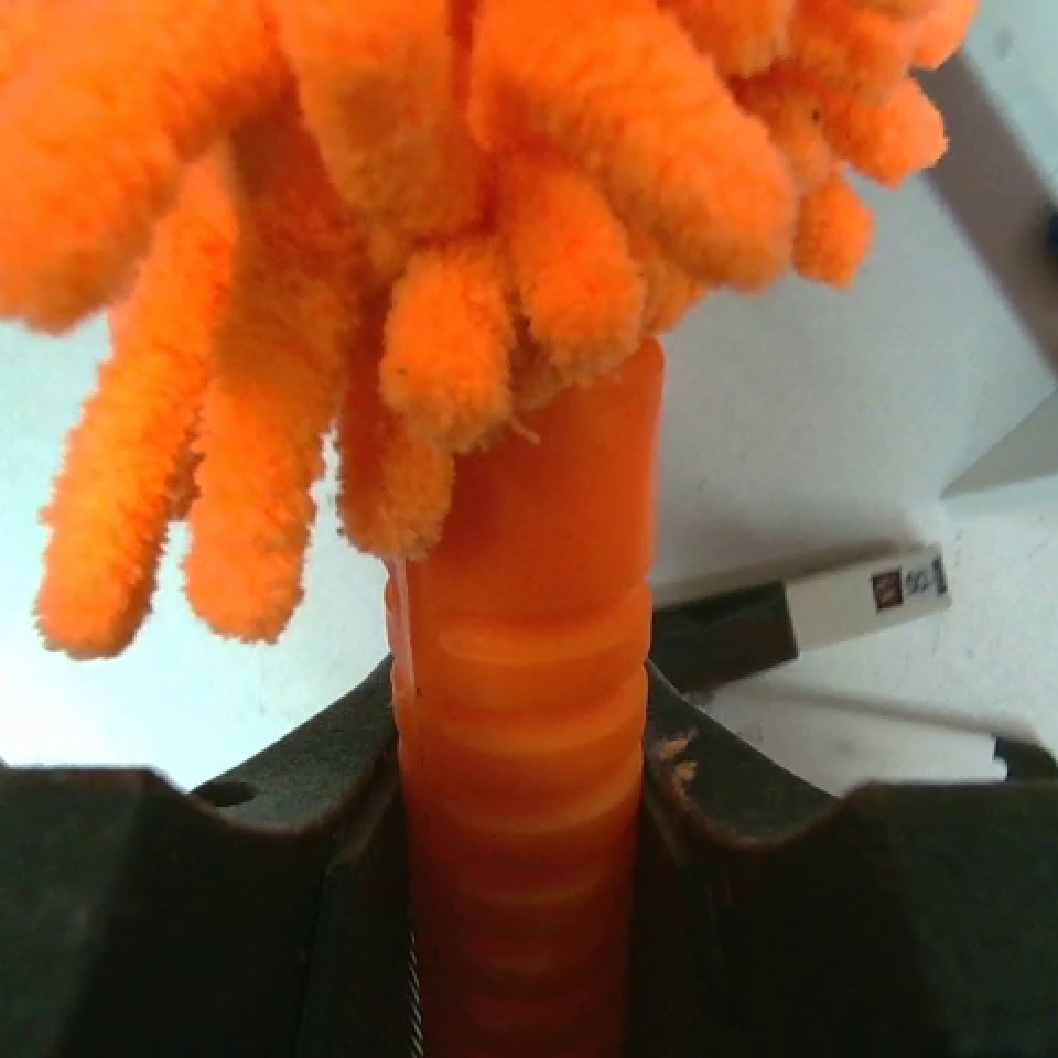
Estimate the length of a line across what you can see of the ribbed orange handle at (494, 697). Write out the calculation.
Physical size ≈ 2.4 cm
Edge pixels: (395, 693), (644, 704)
Apparent size = √((644 - 395)² + (704 - 693)²) = 249 px
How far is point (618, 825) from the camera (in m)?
0.085
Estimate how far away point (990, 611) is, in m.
0.359
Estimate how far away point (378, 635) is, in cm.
29.1
